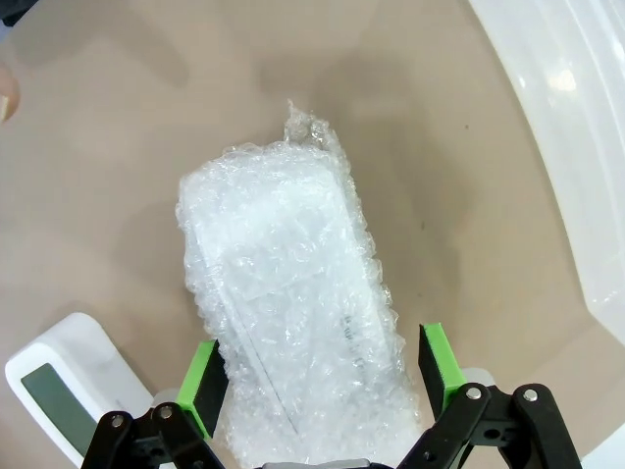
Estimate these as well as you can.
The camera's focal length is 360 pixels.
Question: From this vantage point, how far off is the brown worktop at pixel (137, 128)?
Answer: 17.1 centimetres or so.

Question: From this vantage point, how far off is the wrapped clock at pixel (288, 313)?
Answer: 10.6 centimetres or so.

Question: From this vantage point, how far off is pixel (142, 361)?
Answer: 20.0 centimetres or so.

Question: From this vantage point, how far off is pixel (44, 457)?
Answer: 22.2 centimetres or so.

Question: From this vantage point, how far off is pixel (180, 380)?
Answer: 20.3 centimetres or so.

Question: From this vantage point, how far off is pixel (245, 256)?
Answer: 10.1 centimetres or so.

